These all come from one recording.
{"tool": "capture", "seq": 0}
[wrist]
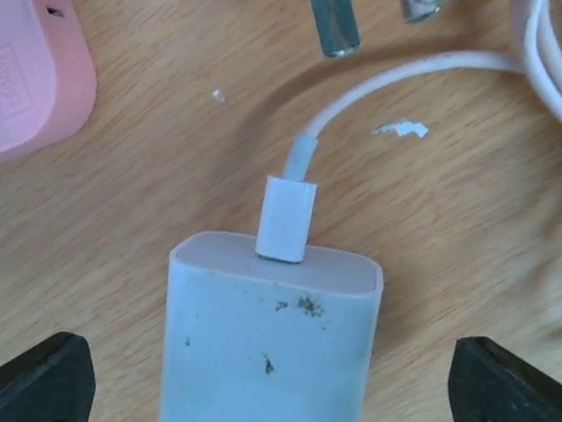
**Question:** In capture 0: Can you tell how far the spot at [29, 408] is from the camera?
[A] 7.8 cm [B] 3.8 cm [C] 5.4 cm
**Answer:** [A]

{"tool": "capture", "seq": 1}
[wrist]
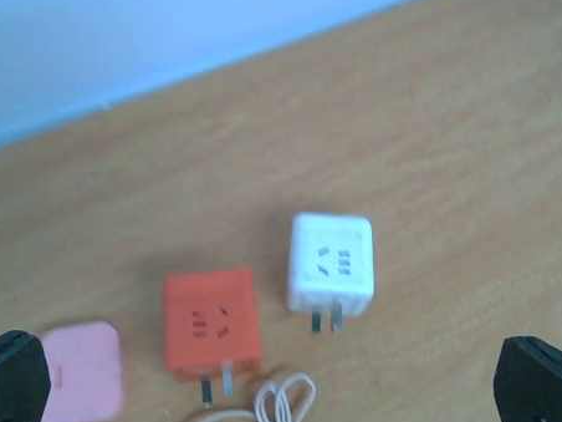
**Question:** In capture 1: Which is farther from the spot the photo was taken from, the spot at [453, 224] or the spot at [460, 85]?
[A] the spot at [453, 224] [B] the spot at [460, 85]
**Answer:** [B]

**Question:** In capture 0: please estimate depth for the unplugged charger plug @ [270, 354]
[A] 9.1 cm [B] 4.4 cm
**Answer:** [A]

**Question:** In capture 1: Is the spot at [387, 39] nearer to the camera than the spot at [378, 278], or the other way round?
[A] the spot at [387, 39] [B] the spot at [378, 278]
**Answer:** [B]

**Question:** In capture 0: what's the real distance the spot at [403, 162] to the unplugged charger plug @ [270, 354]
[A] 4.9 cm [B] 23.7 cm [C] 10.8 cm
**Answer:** [A]

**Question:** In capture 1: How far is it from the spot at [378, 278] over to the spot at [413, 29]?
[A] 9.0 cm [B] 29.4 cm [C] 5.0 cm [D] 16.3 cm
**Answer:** [B]

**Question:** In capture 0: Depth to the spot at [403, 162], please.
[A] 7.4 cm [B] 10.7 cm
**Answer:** [B]

